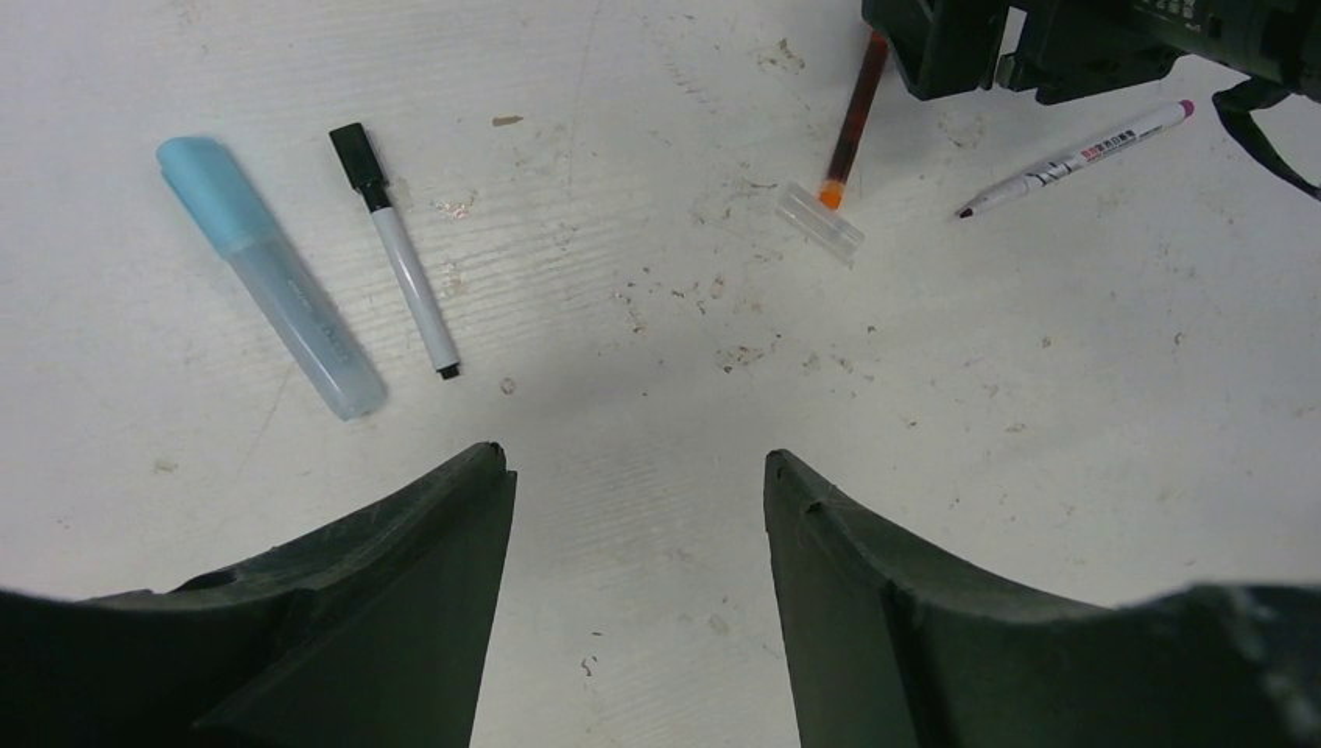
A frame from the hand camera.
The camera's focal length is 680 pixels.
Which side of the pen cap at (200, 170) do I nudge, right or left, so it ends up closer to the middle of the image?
left

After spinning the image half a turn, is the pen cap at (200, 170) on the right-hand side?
yes

